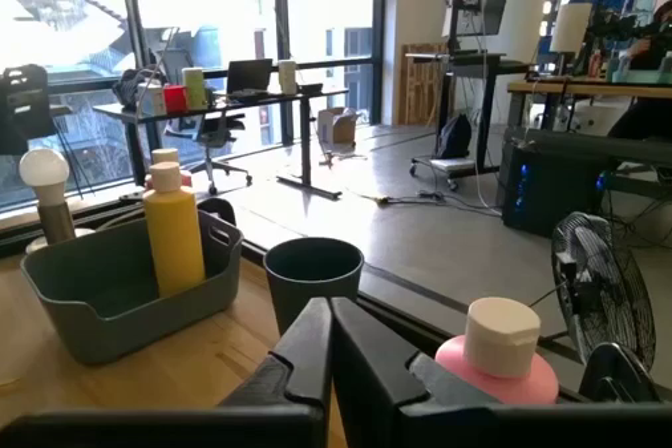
If the yellow bottle located at (170, 200) slid into the pink bottle located at (489, 356), which way would the pink bottle located at (489, 356) get knocked from the camera's view, right or left? -> right
Dragging both straight at the camera, does the pink bottle located at (489, 356) reach it before the yellow bottle located at (170, 200)? -> yes
Which way, rightward or leftward in the camera's view, must the pink bottle located at (489, 356) be slid to knock into the yellow bottle located at (170, 200)? -> leftward
For the yellow bottle located at (170, 200) and the pink bottle located at (489, 356) to be equally far from the camera by moving only the yellow bottle located at (170, 200), should the yellow bottle located at (170, 200) go away from the camera or toward the camera? -> toward the camera
